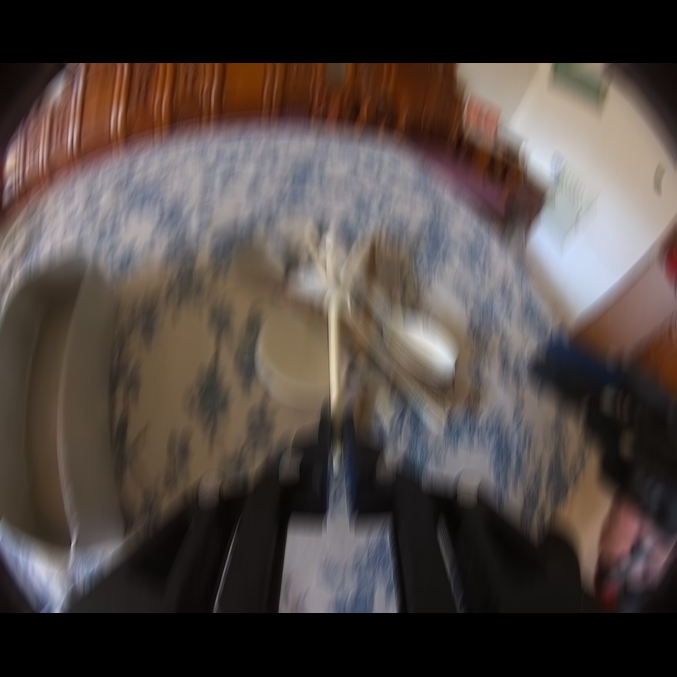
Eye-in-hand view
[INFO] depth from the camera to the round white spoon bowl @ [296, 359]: 0.15m
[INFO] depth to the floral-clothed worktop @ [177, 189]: 0.24m
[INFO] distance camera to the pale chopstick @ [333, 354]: 0.15m
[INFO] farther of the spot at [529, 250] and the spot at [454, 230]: the spot at [529, 250]
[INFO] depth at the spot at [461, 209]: 0.37m
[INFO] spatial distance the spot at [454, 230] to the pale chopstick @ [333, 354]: 0.29m
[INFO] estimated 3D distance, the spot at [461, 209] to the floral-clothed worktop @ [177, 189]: 0.45m
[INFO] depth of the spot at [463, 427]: 0.17m
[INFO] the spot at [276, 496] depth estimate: 0.06m
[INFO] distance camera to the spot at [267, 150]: 0.34m
